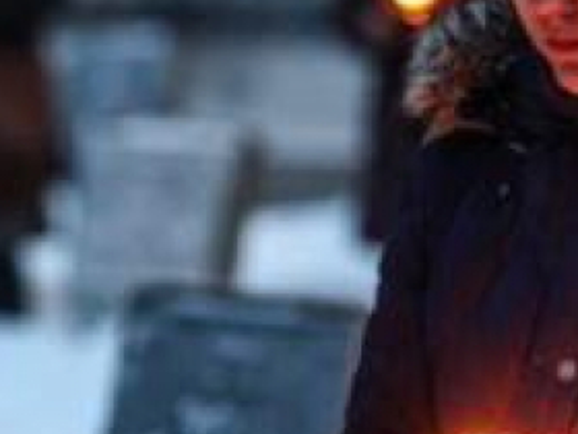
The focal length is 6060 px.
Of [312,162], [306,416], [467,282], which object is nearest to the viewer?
[467,282]

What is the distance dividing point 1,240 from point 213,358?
340 inches

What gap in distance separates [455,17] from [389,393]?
40cm

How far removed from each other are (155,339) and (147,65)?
15019mm

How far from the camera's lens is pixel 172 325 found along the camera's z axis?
11.6 m

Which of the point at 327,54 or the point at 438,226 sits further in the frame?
the point at 327,54

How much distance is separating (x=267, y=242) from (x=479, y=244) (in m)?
17.3

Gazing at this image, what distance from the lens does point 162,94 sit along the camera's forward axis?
26.6m

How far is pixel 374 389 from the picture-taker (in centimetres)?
547

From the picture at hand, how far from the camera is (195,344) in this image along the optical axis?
37.9 feet

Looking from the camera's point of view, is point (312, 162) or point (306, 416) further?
point (312, 162)

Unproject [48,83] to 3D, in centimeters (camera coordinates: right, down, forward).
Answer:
(-81, -45, 2041)

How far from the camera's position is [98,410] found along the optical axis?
1690 cm

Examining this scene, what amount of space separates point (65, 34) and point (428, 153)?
2200cm

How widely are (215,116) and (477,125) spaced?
2136cm

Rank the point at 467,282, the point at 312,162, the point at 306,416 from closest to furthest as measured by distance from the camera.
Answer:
the point at 467,282 < the point at 306,416 < the point at 312,162

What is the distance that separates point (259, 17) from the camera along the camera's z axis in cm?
2706

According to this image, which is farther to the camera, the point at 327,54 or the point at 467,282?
the point at 327,54

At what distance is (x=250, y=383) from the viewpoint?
11352 mm

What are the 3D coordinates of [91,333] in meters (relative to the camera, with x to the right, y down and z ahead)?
(-0.64, 0.38, 19.62)

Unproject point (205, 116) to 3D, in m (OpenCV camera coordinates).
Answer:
(-0.37, -0.44, 26.84)

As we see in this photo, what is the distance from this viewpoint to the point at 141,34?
2701 cm

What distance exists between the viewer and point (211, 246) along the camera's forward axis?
778 inches
